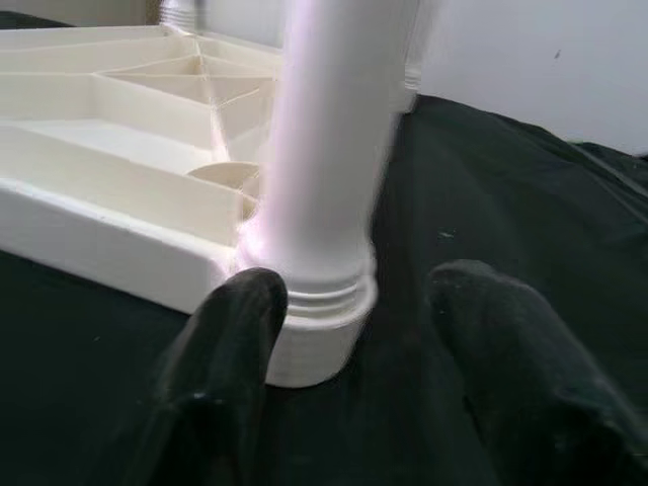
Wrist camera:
Query: Point <73, 285> from point <274, 275>, distance?
A. 4 inches B. 7 inches C. 3 inches
Result: A
Query: Report the depth value at point <73, 285>.
A. 14 inches B. 7 inches
Result: B
Query: Give me the depth of point <251, 308>.
A. 3 inches B. 2 inches
Result: A
Query: How far is point <387, 88> from where the picture was taken?
A. 4 inches B. 2 inches
Result: A
Query: Compute the norm of the vector from point <387, 88> to point <251, 308>.
A. 3 inches B. 4 inches C. 1 inch D. 2 inches
Result: A
Query: Who's farther from the camera here, point <250, 261> or point <218, 359>?
A. point <250, 261> B. point <218, 359>
Result: A
